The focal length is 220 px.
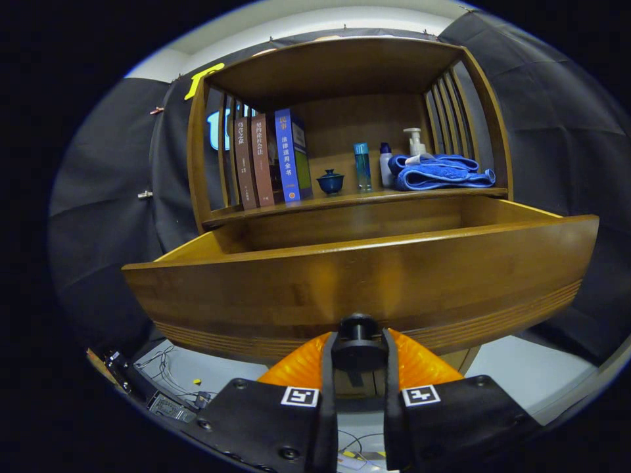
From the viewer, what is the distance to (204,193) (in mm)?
365

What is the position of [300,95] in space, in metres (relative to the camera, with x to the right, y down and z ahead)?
(-0.080, -0.503, 0.537)

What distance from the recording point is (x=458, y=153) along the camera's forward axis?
15.88 inches

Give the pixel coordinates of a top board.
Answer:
(337, 66)

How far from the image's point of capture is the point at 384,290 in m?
0.14

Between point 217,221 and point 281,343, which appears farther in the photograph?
point 217,221

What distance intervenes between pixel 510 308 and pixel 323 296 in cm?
17.2

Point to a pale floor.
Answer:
(528, 368)

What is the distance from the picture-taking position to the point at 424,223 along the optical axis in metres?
0.38

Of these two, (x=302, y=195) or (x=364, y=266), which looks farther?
(x=302, y=195)

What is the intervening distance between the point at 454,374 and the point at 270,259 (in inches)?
5.19

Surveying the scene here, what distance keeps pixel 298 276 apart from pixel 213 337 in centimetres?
13.0

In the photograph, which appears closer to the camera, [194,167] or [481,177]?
[481,177]

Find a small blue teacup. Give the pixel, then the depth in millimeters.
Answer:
(330, 182), 538 millimeters

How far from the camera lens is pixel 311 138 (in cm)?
62.9

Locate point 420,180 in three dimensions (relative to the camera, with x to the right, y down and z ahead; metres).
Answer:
(0.174, -0.114, 0.325)

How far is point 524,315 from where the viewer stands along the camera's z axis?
0.389 ft

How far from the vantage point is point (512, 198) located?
24.0cm

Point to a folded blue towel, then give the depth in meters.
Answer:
[441,173], 0.303 meters

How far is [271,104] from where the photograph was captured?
581 mm

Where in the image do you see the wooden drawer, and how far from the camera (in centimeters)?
(363,282), 13.6 centimeters

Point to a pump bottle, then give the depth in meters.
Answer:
[415, 140], 0.485 meters

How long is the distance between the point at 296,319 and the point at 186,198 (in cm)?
124.8
